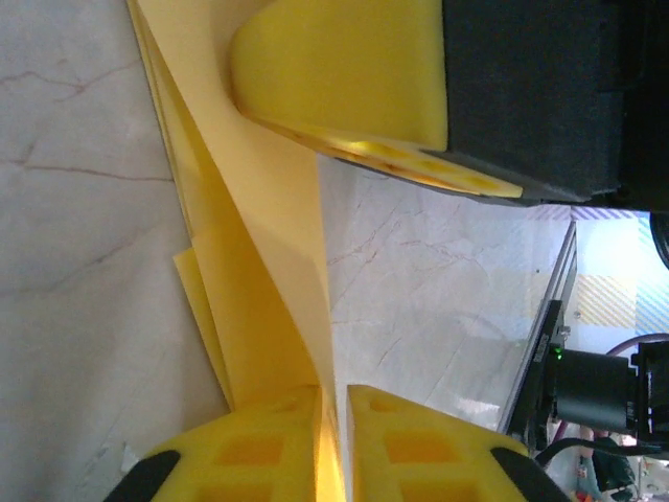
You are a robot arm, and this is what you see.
depth at point x=668, y=165 - 7.9 cm
range to point x=529, y=389 - 32.1 cm
point x=561, y=197 z-depth - 7.7 cm
depth of point x=608, y=58 - 7.6 cm
point x=347, y=265 vs point x=276, y=66 depth delta - 4.9 cm
depth reading for point x=63, y=19 - 5.9 cm
3D distance between point x=608, y=58 and point x=561, y=197 - 2.8 cm
